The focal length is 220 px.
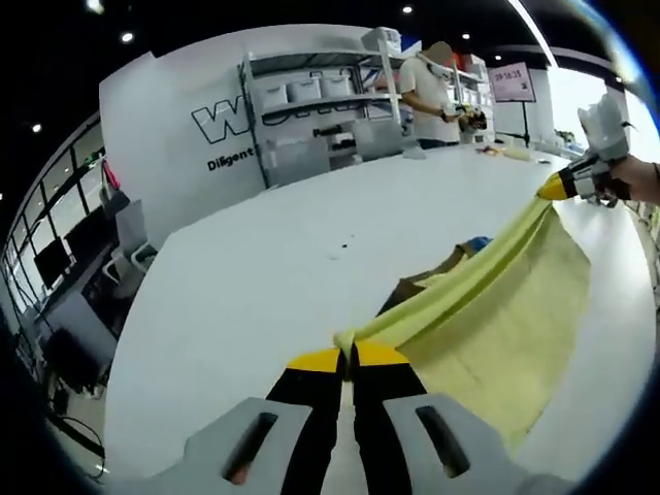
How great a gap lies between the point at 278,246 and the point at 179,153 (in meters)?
2.290

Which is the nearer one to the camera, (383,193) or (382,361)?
(382,361)

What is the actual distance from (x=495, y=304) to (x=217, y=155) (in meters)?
2.563

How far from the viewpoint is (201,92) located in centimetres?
160.9

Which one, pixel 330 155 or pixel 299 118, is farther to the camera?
pixel 299 118

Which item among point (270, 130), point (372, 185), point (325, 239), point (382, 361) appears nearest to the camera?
point (382, 361)

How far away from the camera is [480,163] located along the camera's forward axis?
2.369 ft

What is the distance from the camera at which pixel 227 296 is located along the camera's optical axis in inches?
12.03

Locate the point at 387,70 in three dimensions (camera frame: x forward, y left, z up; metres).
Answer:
(1.804, -0.577, 1.965)

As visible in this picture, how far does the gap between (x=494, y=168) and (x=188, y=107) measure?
2.694 meters

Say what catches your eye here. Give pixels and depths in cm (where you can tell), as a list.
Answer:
- yellow garment (495, 309)
- person (428, 93): 107.2 cm
- white table (268, 278): 32.6 cm

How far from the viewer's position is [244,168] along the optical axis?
86.84 inches

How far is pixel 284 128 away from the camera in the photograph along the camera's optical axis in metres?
2.241

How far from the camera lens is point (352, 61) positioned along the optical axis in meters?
2.003

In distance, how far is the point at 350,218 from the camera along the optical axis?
0.459m

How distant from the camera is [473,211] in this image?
1.258ft

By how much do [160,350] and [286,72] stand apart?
9.311 feet

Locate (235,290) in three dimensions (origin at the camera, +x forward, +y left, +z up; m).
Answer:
(0.315, 0.157, -0.068)
